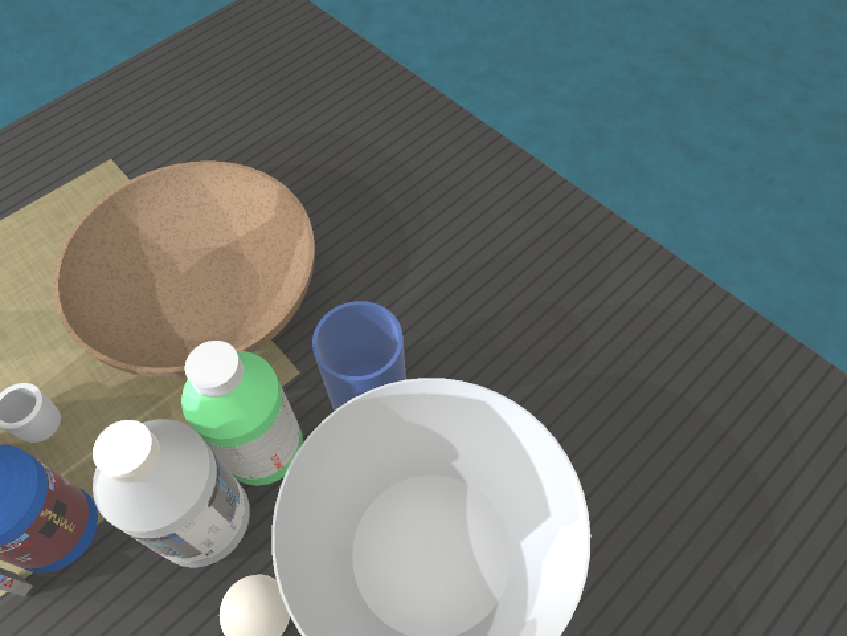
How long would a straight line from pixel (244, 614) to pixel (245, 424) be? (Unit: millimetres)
111 mm

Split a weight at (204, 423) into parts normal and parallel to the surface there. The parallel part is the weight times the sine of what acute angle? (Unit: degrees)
57 deg

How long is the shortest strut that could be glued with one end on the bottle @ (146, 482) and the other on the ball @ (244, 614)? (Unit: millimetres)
26 mm

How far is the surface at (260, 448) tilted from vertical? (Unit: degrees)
0 deg

